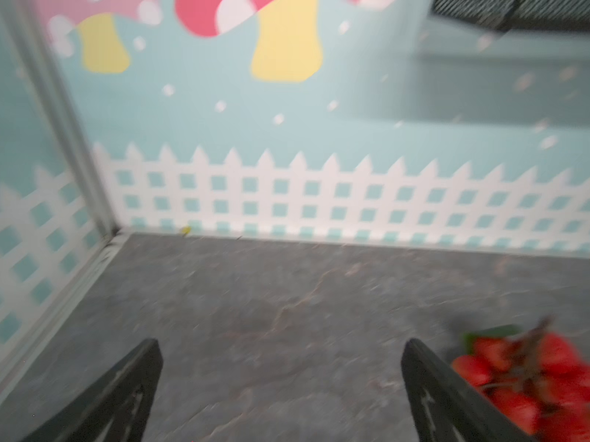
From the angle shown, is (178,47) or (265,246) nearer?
(178,47)

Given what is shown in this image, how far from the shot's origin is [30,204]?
0.345 meters

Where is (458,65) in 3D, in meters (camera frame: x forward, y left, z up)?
(0.379, -0.243, 0.219)

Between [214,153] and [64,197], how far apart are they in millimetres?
268

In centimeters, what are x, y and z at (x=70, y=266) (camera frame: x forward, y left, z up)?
(42.2, 40.7, -7.7)

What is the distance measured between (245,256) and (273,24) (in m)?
0.344

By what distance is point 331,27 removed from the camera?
1.134ft

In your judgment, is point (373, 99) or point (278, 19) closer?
point (278, 19)

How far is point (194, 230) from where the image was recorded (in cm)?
51.2

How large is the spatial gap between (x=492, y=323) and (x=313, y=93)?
1.395ft

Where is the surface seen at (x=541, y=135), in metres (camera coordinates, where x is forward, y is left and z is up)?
(0.443, -0.415, 0.137)

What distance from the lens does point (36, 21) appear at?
31.2 cm

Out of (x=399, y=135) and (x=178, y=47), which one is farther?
(x=399, y=135)

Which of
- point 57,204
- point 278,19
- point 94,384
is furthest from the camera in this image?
point 57,204

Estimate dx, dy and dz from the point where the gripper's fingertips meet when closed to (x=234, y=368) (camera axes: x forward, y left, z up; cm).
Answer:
(21.0, 6.8, -12.1)

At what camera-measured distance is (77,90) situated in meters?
0.369

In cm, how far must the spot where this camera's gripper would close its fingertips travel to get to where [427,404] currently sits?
5.2

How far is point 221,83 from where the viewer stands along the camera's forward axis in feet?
1.231

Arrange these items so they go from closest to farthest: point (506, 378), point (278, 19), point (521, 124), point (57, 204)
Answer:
point (506, 378), point (278, 19), point (57, 204), point (521, 124)

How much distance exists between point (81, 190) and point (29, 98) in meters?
0.153

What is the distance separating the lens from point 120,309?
34.8 centimetres

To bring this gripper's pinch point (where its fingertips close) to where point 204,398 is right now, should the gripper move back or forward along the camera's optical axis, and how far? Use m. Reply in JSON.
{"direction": "forward", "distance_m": 0.183}

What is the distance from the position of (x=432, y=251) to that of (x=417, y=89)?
0.929 ft

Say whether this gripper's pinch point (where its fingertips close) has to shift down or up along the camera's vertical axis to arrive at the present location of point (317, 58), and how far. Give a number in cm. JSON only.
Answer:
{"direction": "up", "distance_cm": 27.6}

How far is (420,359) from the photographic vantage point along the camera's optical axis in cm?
8.8

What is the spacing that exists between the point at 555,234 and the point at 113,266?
2.869 ft

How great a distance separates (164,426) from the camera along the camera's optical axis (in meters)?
0.255
